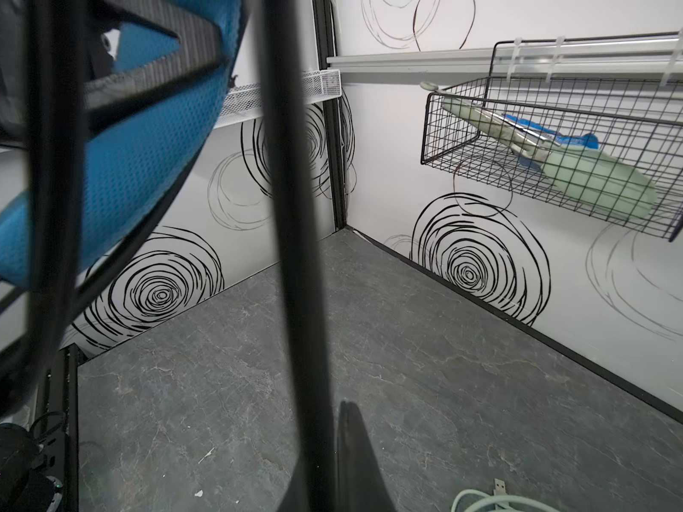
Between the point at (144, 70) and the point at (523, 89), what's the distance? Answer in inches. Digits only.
19.1
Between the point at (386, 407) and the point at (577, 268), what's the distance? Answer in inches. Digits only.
15.2
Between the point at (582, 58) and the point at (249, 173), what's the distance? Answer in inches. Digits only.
25.0
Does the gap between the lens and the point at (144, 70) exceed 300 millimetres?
no
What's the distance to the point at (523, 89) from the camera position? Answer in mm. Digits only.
419
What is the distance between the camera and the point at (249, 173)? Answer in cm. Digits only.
71.1
